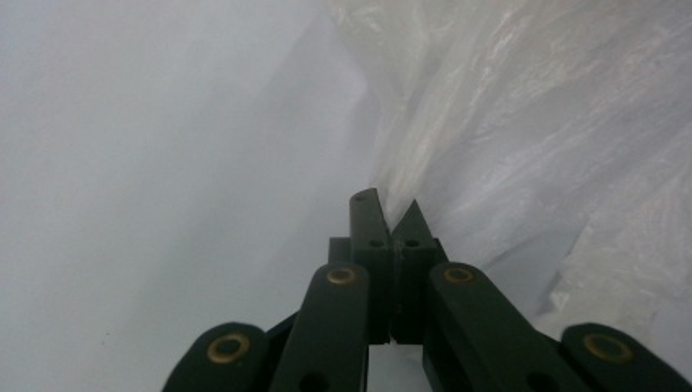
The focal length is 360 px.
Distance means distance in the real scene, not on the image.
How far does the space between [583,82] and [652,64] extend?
16 mm

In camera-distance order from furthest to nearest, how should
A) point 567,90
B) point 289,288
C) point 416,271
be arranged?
point 289,288 > point 567,90 > point 416,271

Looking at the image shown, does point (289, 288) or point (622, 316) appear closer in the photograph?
point (622, 316)

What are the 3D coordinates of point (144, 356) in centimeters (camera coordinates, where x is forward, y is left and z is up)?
(12.0, 6.9, -5.5)

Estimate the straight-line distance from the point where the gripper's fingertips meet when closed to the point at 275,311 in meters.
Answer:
0.04

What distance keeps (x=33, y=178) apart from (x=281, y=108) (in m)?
0.11

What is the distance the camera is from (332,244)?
0.09 metres

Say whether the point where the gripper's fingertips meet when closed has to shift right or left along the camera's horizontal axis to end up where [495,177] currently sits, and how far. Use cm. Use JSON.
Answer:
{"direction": "right", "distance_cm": 3.1}

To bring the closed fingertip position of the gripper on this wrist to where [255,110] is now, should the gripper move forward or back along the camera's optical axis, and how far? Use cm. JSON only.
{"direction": "forward", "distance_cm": 2.3}

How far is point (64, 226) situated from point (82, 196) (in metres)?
0.01

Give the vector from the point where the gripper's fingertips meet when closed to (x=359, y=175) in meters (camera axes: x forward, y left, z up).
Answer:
(0.006, 0.005, 0.014)

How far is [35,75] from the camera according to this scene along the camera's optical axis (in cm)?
16.2

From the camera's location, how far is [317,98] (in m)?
0.13

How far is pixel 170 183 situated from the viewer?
5.33 inches

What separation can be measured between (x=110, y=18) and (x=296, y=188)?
0.415 feet

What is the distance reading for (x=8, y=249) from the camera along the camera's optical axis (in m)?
0.14

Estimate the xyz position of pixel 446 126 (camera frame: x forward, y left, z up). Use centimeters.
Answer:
(10.4, -2.9, 2.0)

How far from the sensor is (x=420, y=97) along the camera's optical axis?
110 mm

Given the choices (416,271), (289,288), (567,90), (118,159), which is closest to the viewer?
(416,271)

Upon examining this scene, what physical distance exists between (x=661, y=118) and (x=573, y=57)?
2.7cm

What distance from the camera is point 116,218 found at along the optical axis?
0.14m

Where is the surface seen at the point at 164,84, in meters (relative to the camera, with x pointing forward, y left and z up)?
(0.148, 0.076, 0.047)

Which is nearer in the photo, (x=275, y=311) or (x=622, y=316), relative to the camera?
(x=622, y=316)

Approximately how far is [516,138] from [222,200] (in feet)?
0.33

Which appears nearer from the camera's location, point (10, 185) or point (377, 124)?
point (377, 124)

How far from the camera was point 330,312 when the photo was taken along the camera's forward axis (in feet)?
0.21

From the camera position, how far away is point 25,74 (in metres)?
0.16
